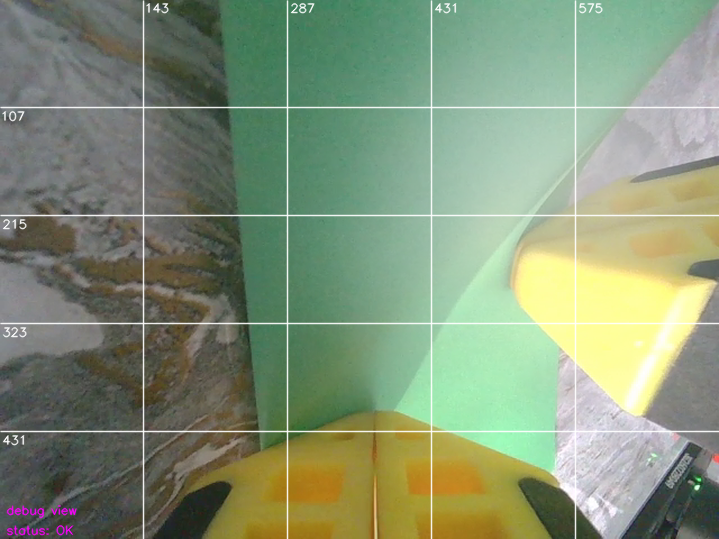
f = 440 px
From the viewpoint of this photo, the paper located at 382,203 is 2.9 inches away.
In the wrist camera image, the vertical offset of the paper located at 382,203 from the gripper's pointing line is 2.0 inches up.
